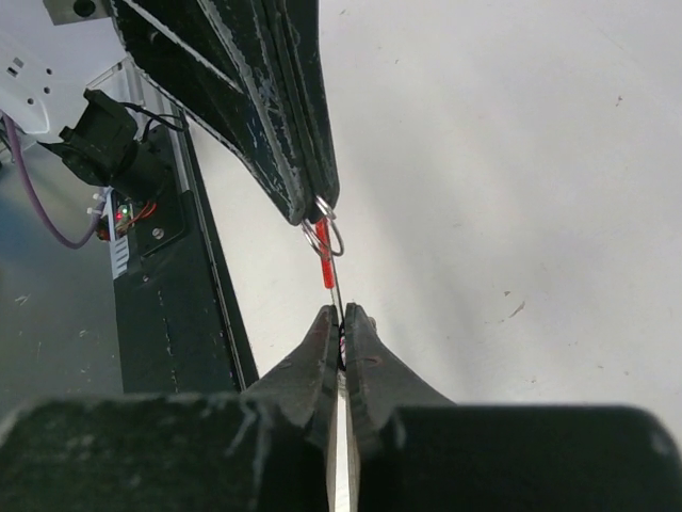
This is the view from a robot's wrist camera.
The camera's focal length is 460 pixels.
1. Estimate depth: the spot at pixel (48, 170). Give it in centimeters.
Looks like 72.2 cm.
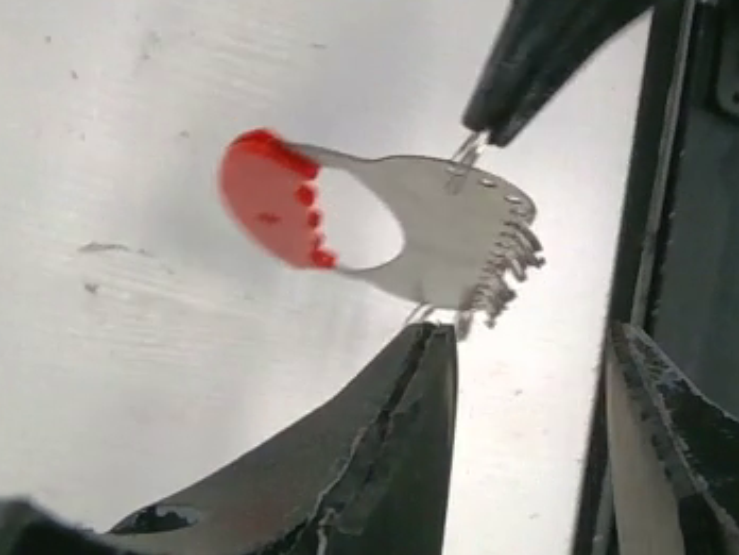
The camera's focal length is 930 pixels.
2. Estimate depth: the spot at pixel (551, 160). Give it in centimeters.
Looks like 45.1 cm.
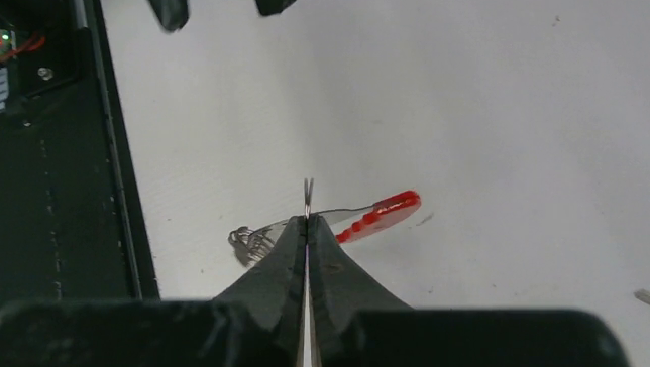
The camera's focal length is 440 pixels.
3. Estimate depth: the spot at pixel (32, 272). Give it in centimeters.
Looks like 39.3 cm.
